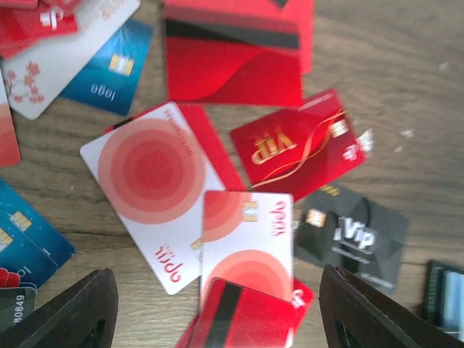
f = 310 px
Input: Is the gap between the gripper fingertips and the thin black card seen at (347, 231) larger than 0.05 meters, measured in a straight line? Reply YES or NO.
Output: YES
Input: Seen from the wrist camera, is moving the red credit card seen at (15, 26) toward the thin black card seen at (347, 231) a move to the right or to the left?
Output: right
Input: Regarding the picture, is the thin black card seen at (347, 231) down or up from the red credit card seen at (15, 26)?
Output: down
